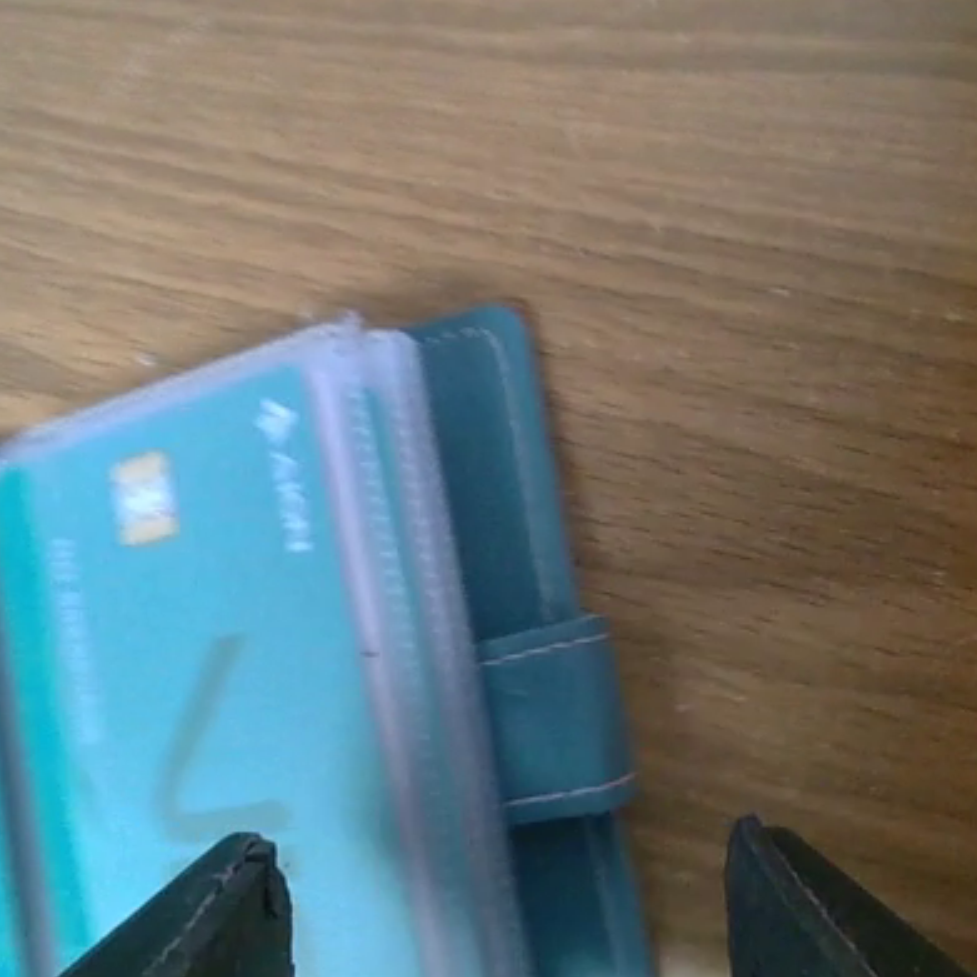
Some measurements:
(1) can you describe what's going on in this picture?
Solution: a teal card holder with clear plastic sleeves is lying open on a brown wood-grain surface, with a light blue chip card showing in the top sleeve. the dark tips of a gripper poke in along the bottom edge, and the picture is a bit blurry.
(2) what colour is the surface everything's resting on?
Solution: brown, with a wood grain
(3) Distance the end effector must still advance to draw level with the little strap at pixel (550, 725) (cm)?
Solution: ~2.2 cm
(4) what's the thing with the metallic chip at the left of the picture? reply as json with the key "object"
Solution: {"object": "chip card in a clear plastic sleeve"}
